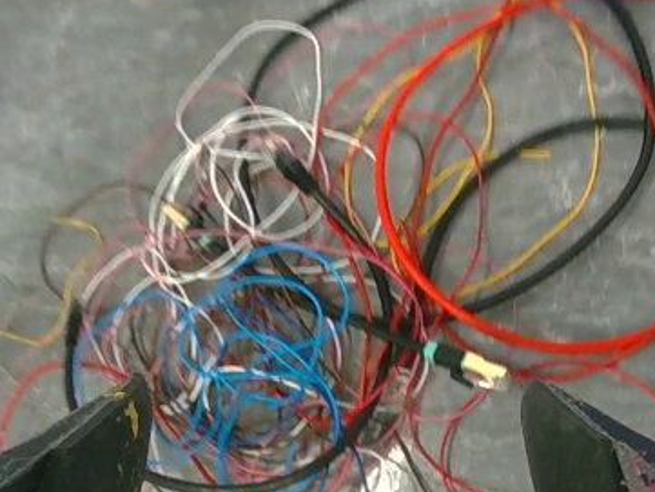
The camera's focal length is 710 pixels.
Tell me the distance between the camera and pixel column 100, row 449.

Relative to the camera, pixel column 100, row 449 sits at a depth of 4.6 inches.

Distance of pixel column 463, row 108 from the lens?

In this image, the depth of pixel column 463, row 108 is roughly 17.1 inches.

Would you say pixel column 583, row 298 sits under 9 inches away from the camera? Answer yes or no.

No

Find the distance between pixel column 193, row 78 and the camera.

The distance between the camera and pixel column 193, row 78 comes out to 20.9 inches.

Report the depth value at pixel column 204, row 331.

Measured from the camera, pixel column 204, row 331 is 17.2 inches away.

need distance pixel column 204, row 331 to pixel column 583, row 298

Pixel column 583, row 298 lies at a distance from pixel column 204, row 331 of about 8.8 inches.

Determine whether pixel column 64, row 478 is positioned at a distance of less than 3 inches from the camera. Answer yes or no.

No

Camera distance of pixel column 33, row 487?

Pixel column 33, row 487 lies at roughly 3.6 inches from the camera.

